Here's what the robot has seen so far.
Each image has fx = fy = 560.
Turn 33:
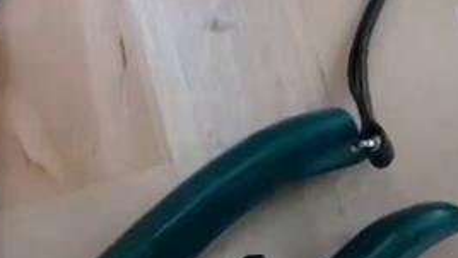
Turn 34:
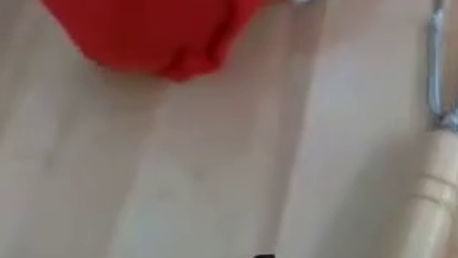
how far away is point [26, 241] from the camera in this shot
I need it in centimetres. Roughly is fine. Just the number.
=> 17
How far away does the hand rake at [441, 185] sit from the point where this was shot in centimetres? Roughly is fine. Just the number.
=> 15
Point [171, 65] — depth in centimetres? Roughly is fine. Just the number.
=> 18
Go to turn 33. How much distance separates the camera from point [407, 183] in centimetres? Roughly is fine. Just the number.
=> 13
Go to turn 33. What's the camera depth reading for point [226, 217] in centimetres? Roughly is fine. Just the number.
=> 12
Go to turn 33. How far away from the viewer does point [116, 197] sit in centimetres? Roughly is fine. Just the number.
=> 14
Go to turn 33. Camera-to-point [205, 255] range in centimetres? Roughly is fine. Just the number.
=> 13
